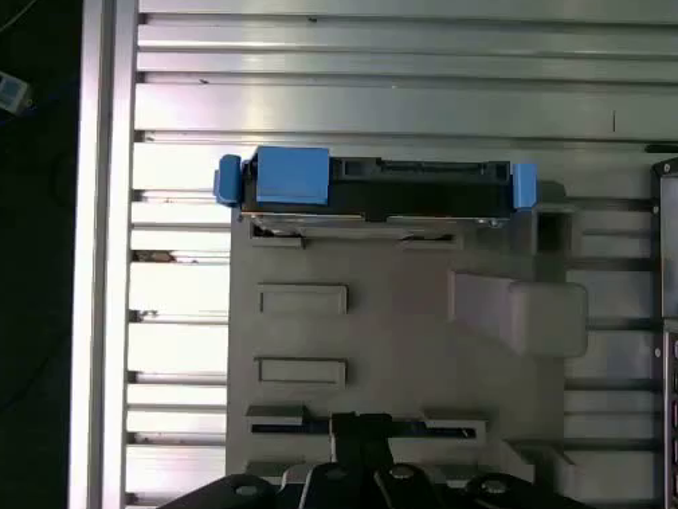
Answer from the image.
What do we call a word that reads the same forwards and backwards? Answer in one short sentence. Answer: A word that reads the same both ways is called a palindrome.
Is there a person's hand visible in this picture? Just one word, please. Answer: No
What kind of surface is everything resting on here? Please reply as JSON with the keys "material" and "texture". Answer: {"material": "metal", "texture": "grooved"}
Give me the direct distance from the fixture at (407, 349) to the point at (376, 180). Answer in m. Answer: around 0.173m
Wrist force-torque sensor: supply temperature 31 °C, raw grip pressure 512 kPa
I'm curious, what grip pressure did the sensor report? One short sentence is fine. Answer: The sensor reported a grip pressure of 512 kPa.
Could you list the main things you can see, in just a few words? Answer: Black part with blue pieces, grey fixture, dark gripper, grooved metal surface
